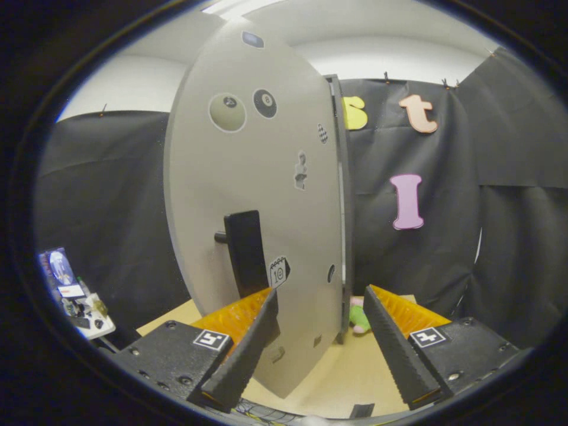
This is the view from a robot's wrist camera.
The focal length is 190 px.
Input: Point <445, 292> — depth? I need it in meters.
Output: 0.706
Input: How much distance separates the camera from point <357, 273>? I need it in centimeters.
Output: 88.5
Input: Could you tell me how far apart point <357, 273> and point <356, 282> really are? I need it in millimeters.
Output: 66
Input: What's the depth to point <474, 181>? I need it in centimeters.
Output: 56.8
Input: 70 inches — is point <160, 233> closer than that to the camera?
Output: yes
